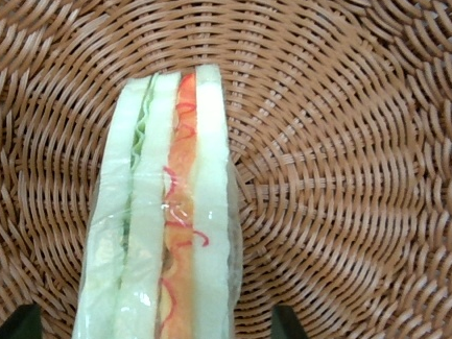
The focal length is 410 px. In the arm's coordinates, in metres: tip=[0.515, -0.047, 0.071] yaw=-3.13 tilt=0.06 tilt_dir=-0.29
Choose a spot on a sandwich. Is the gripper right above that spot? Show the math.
Sandwich: pixel (161, 283)
Spot straight below the gripper: (159, 313)
Gap right in the picture ≈ 0.005 m
Gap up in the picture ≈ 0.026 m
Picture right, in the arm's axes = (cos(yaw), sin(yaw)) = (cos(-3.13), sin(-3.13)) = (-1.000, -0.012)
Picture up, in the arm's axes = (-sin(yaw), cos(yaw)) = (0.012, -1.000)
Move = gap right * picture right + gap up * picture up = 0.005 * (-1.000, -0.012) + 0.026 * (0.012, -1.000) = (-0.005, -0.026) m
Goal = tip + move = (0.515, -0.047) + (-0.005, -0.026) = (0.510, -0.073) m
Length of the move = sqrt((-0.005)^2 + (-0.026)^2) = 0.026 m
Lined up (within 0.02 m)? 0.026 >= 0.02, so no
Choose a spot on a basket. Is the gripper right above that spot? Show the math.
Basket: pixel (375, 137)
Spot straight below the gripper: (159, 313)
Gap right in the picture ≈ 0.103 m
Gap up in the picture ≈ 0.068 m
Picture right, in the arm's axes = (cos(yaw), sin(yaw)) = (cos(-3.13), sin(-3.13)) = (-1.000, -0.012)
Picture up, in the arm's axes = (-sin(yaw), cos(yaw)) = (0.012, -1.000)
Move = gap right * picture right + gap up * picture up = 0.103 * (-1.000, -0.012) + 0.068 * (0.012, -1.000) = (-0.102, -0.069) m
Goal = tip + move = (0.515, -0.047) + (-0.102, -0.069) = (0.413, -0.116) m
Length of the move = sqrt((-0.102)^2 + (-0.069)^2) = 0.123 m
Lined up (within 0.02 m)? 0.123 >= 0.02, so no
